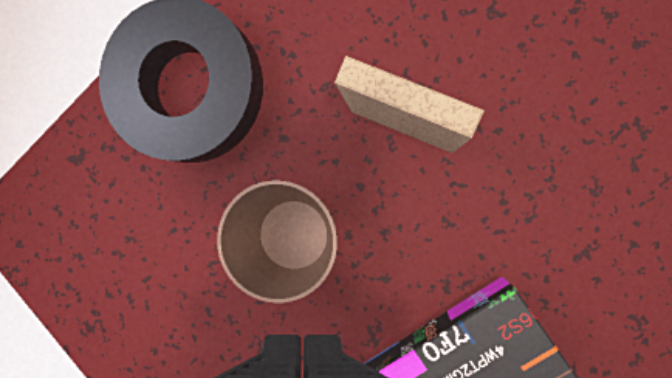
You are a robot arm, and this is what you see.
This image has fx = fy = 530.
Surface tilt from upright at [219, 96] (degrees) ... 90
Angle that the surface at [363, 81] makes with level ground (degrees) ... 1
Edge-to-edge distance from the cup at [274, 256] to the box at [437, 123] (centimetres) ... 4
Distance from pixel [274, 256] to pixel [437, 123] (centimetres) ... 10
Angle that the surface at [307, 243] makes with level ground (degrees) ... 0
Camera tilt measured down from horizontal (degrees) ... 83
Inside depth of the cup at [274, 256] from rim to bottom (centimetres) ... 3
